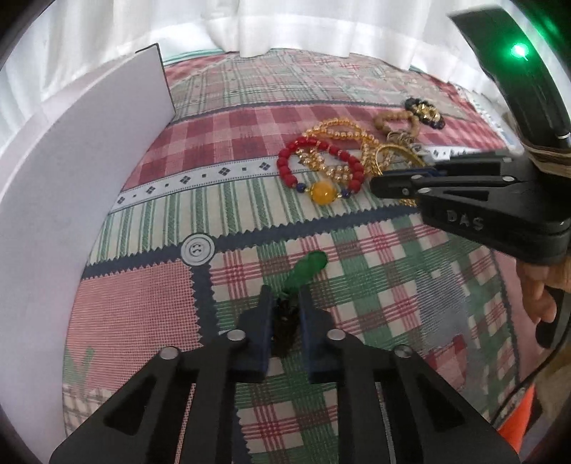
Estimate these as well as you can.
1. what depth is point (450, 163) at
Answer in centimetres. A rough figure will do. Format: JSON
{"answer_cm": 12}
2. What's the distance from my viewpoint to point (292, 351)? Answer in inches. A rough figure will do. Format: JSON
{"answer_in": 4}
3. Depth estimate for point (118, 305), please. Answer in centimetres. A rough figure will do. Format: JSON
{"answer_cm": 11}
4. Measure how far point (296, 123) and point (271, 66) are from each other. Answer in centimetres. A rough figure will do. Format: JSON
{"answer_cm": 19}
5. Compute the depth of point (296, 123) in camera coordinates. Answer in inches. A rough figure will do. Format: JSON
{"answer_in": 8}
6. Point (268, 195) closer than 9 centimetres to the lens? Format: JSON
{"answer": false}
